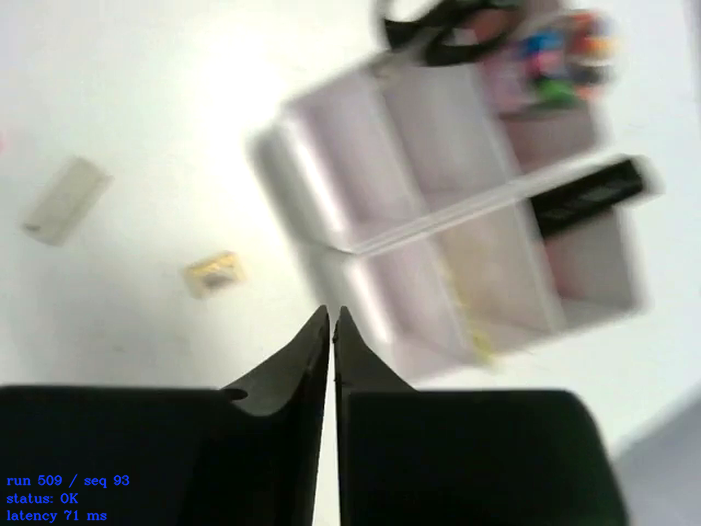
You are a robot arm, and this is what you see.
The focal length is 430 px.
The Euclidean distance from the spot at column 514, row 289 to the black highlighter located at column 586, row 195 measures 3.0 inches.
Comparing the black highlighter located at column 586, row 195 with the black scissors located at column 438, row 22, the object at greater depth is the black highlighter.
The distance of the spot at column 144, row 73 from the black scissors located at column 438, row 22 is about 7.5 inches.
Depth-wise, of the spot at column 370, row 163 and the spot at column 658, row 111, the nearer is the spot at column 370, row 163.
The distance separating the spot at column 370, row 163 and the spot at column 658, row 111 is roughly 13.2 inches.
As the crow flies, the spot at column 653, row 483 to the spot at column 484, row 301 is 13.6 inches.
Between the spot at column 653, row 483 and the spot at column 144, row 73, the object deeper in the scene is the spot at column 653, row 483.
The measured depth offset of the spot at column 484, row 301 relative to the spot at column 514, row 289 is 1.8 inches.
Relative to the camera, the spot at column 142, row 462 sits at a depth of 1.2 inches.
